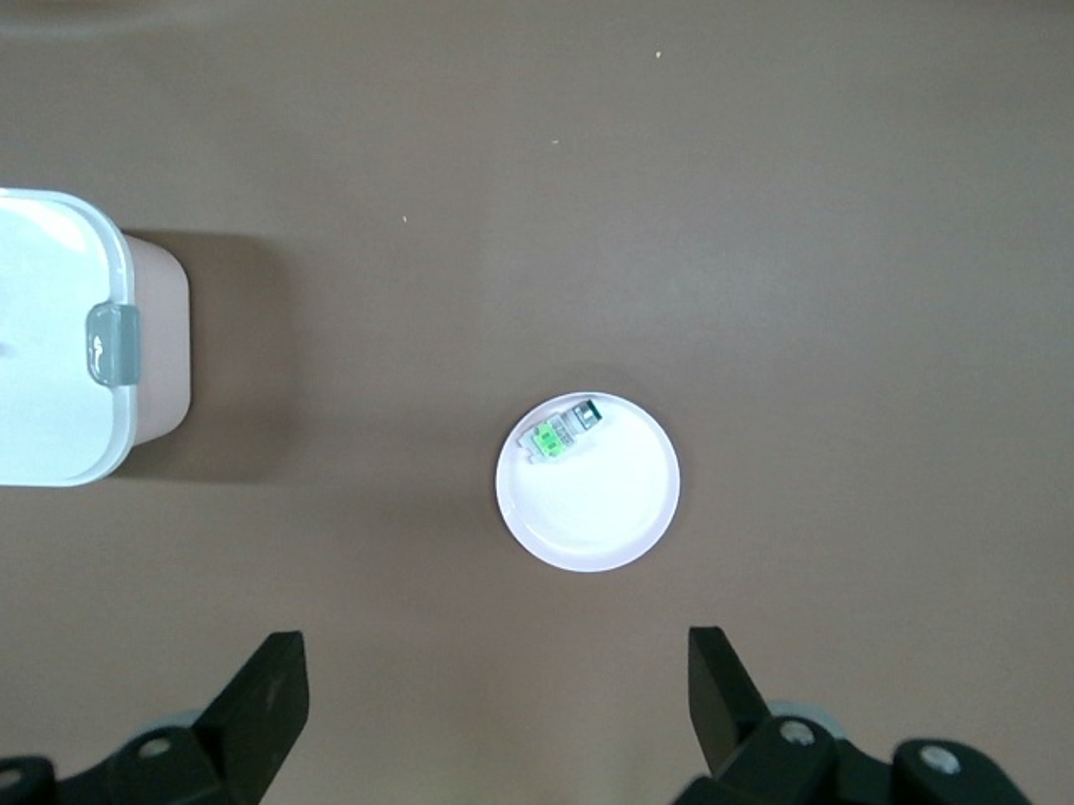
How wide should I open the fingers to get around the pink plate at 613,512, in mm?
186mm
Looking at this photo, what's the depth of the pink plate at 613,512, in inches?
26.2in
